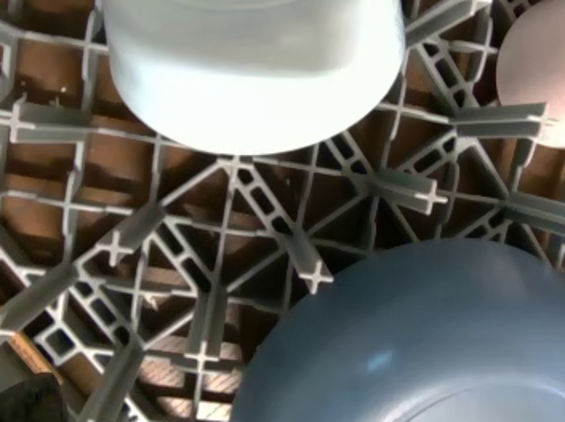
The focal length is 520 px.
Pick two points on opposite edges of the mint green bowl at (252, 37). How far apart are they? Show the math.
Physical span ~ 10.4 cm
Edge pixels: (109, 48), (404, 48)
Apparent span = 404 - 109 = 295 px
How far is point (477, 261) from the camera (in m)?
0.215
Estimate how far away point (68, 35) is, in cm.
25.3
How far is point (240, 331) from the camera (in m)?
0.288
